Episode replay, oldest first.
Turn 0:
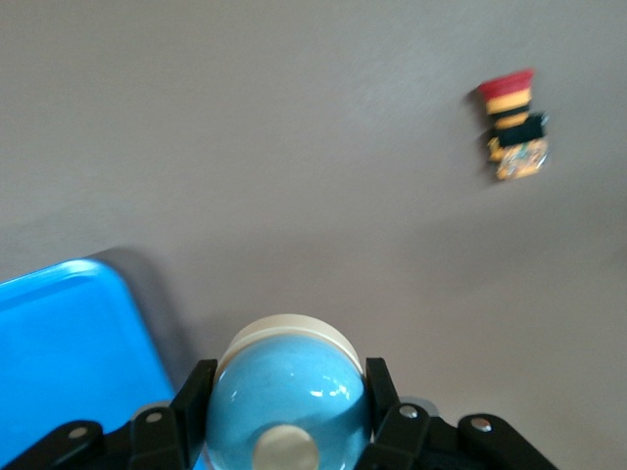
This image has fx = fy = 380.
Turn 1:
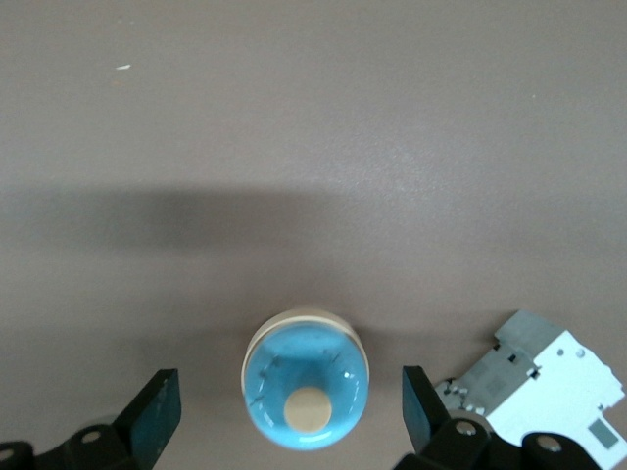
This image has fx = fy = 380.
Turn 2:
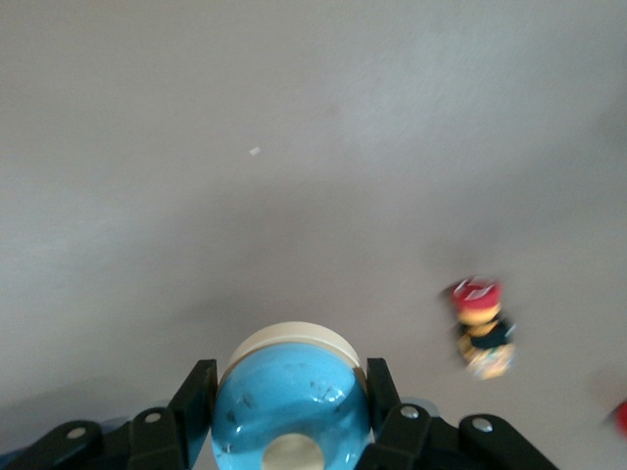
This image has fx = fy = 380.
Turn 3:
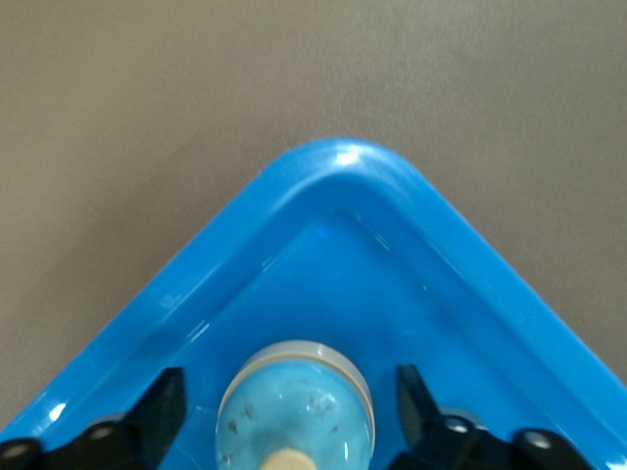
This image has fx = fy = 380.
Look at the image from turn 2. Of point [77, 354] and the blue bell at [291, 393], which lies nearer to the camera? blue bell at [291, 393]
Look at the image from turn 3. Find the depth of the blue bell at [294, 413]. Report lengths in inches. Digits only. 5.1
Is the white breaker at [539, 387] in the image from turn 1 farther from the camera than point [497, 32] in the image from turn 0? Nope
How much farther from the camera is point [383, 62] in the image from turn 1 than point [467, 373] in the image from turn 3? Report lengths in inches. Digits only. 1.0
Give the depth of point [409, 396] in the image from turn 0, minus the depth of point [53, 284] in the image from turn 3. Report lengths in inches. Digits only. 7.1
